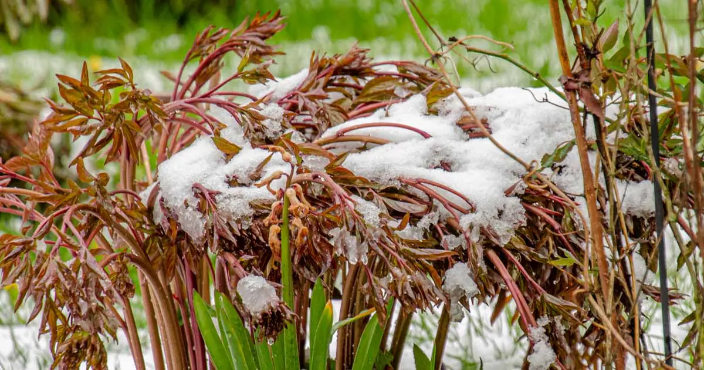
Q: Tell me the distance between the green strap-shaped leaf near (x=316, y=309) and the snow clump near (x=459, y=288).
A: approx. 5.8 inches
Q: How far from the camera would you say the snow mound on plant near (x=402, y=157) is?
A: approx. 39.9 inches
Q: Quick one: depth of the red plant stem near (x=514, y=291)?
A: approx. 36.8 inches
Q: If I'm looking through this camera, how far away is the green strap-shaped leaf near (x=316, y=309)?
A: approx. 40.0 inches
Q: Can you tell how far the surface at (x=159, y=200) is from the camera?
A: approx. 39.3 inches
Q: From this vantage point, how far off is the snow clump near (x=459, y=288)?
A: approx. 37.5 inches
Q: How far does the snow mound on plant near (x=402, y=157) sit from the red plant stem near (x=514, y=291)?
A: approx. 6.8 inches
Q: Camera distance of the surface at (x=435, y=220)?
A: approx. 38.2 inches
